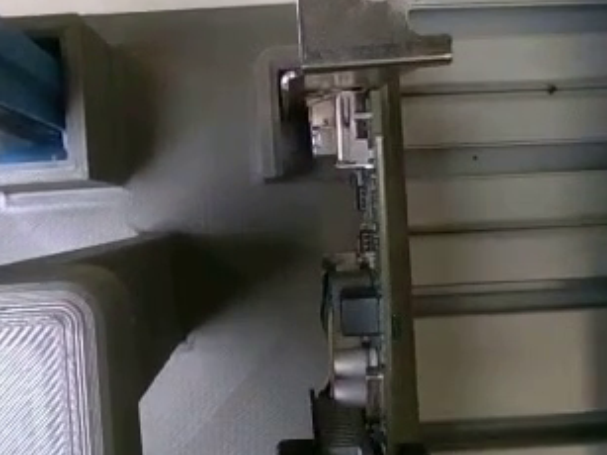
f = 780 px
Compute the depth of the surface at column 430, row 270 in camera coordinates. 0.225 m.
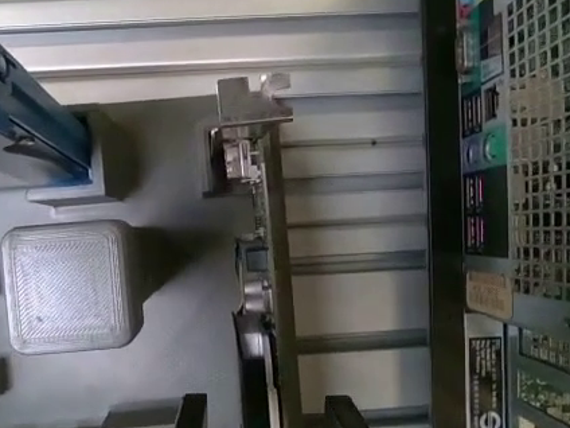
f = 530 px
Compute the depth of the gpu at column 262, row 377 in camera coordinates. 0.180 m.
